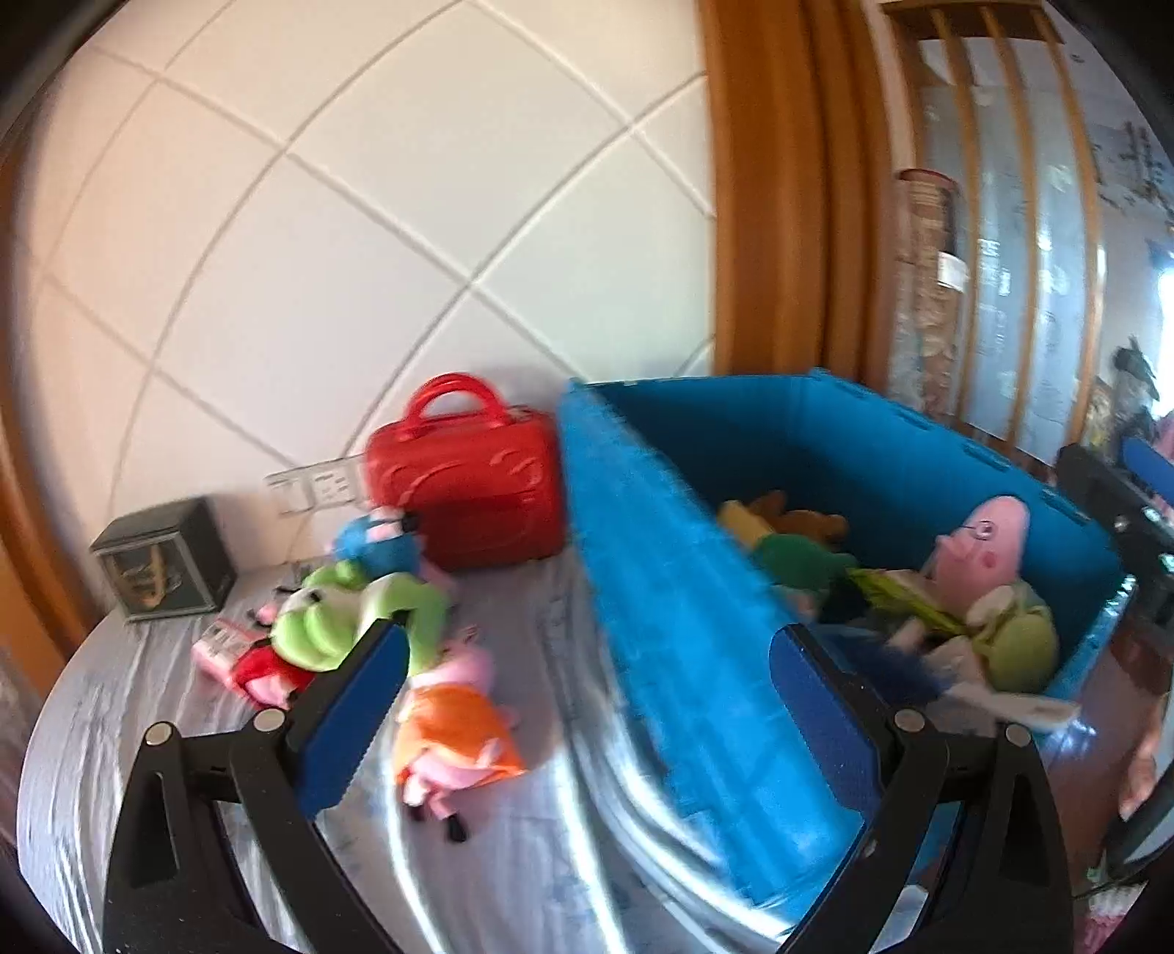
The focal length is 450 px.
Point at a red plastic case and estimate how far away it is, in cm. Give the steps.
Position in the image: (478, 475)
Edges: (452, 373), (473, 567)
Size in the image = sqrt((473 - 452)**2 + (567 - 373)**2) = 195 px
True size ~ 29.1 cm
Depth = focal length * true size / size in the image = 450 * 29.1 / 195 = 67.2 cm
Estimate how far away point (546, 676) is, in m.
0.497
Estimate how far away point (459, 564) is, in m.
0.667
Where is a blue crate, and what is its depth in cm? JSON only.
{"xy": [845, 435], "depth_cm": 55.4}
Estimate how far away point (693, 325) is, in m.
0.817
